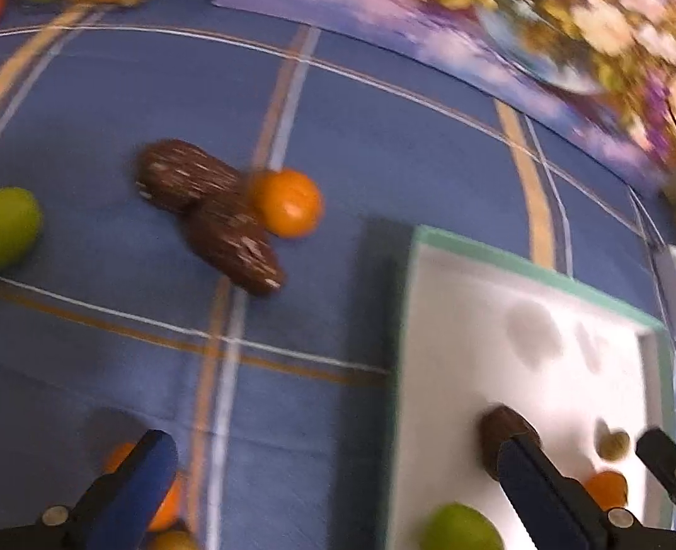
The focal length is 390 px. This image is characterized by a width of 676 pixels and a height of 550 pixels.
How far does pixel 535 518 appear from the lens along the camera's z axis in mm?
69

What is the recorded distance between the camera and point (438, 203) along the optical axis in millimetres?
245

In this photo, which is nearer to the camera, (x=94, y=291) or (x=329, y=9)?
(x=94, y=291)

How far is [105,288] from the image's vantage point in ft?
0.527

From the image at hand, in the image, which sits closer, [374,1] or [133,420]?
[133,420]

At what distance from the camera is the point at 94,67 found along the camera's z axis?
20.9 cm

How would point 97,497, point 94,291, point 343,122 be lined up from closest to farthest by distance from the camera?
point 97,497
point 94,291
point 343,122

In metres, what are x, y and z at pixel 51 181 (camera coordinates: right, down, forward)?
(-0.159, -0.058, 0.170)

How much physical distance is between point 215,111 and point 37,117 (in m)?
0.124

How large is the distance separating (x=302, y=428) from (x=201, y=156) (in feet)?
0.462

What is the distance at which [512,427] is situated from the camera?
0.570ft

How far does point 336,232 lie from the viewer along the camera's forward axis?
214 mm

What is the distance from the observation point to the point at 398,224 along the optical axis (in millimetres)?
229

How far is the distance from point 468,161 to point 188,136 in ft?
0.650

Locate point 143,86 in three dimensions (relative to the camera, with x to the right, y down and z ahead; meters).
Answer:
(-0.127, -0.130, 0.214)

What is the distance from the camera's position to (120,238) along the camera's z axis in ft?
0.566

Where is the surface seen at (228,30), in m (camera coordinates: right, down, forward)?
(-0.087, -0.202, 0.262)

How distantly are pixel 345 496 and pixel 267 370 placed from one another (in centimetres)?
7.0

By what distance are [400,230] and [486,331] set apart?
0.080 meters

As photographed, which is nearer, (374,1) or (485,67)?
(374,1)

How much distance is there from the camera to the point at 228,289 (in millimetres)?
182

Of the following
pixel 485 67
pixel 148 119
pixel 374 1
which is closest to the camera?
pixel 148 119

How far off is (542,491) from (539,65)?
384 millimetres
